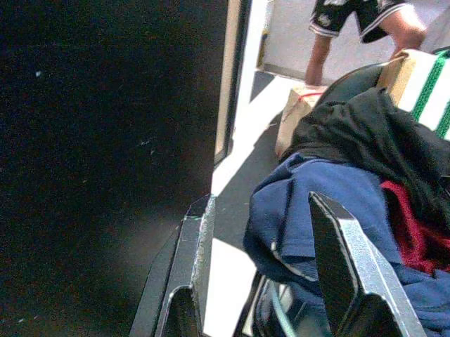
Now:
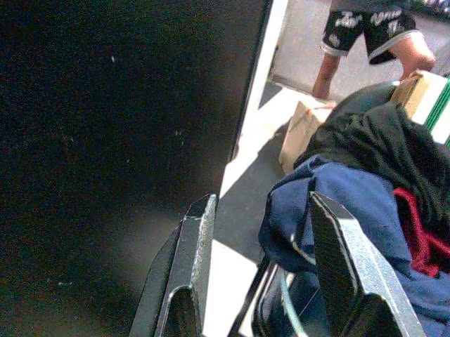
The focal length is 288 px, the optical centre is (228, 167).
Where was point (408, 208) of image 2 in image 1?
[397, 203]
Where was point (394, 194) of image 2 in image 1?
[381, 188]
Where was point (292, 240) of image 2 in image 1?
[273, 249]
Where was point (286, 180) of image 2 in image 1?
[266, 182]
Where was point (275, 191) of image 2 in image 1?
[257, 194]
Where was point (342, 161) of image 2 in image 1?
[325, 156]
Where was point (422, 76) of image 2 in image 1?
[408, 55]
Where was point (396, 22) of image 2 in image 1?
out of view
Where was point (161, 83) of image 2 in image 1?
[112, 93]
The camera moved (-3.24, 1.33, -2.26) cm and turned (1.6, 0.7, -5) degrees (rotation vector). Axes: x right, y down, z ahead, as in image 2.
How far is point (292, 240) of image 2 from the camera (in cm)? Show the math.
In image 1: (273, 249)
Lens distortion: small
Corrected for the turn = (273, 249) rotated by (-1.6, -0.7, 5) degrees = (262, 261)
Disparity in x = 262 - 292 = -30 px
Pixels from centre = 262 - 228 = 34 px
Depth = (focal length * move right - pixels from centre * move ahead) / disparity = (288 * (-3.24) - 34 * (-2.26)) / (-30) = (-933.12 - (-76.84)) / (-30) = -856.28 / (-30) = 28.5 cm
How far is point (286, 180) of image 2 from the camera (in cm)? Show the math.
In image 1: (266, 182)
Lens distortion: small
Corrected for the turn = (266, 182) rotated by (-1.6, -0.7, 5) degrees = (261, 193)
Disparity in x = 261 - 286 = -25 px
Pixels from centre = 261 - 228 = 33 px
Depth = (focal length * move right - pixels from centre * move ahead) / disparity = (288 * (-3.24) - 33 * (-2.26)) / (-25) = (-933.12 - (-74.58)) / (-25) = -858.54 / (-25) = 34.3 cm
